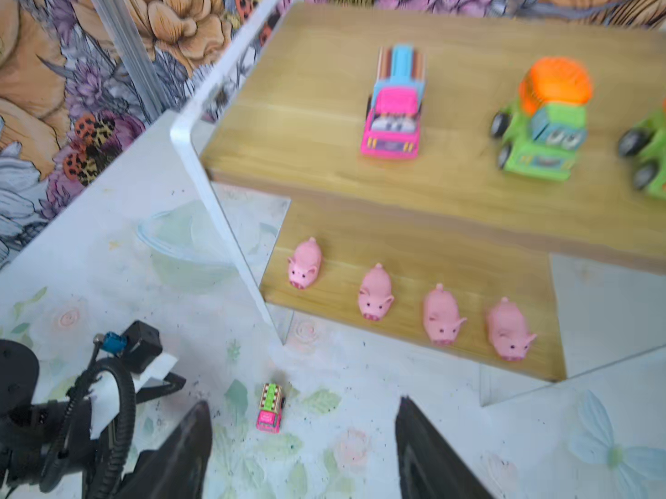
Prompt: Sideways move to line up with the shelf board located at 426,254, please. Round it.
Response: 0.14 meters right

Prompt: How much approach distance remains between the fingertips and the shelf board located at 426,254? Round it.
Response: About 0.23 meters

Prompt: Tell me how far into the scene the pink pig located at 511,338 sits, measured from the camera. Round it.
Response: About 0.26 meters

